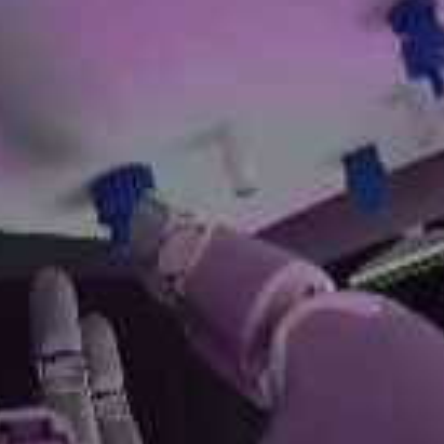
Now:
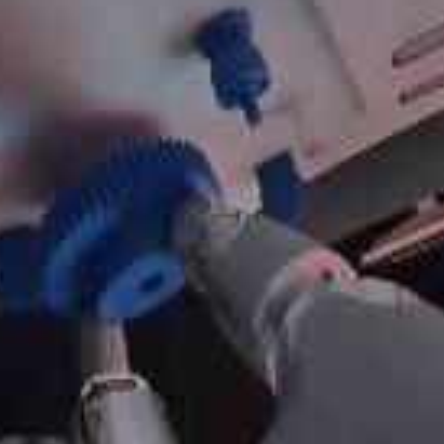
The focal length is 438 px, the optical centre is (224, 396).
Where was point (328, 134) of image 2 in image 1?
[411, 135]
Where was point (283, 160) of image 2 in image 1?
[369, 152]
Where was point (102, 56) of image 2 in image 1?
out of view
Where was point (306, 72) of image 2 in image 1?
hidden
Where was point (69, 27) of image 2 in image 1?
out of view
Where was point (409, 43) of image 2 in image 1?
out of view
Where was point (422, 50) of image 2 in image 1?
out of view
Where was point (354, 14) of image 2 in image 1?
out of view
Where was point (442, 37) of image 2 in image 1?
out of view
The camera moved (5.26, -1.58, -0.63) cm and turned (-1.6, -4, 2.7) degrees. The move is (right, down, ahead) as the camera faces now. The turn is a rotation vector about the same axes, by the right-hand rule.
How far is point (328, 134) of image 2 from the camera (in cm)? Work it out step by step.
In image 1: (411, 135)
Lens distortion: too large to triangulate
Estimated depth ~ 19.1 cm
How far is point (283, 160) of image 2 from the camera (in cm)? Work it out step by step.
In image 1: (369, 152)
Lens distortion: too large to triangulate
Estimated depth ~ 19.3 cm
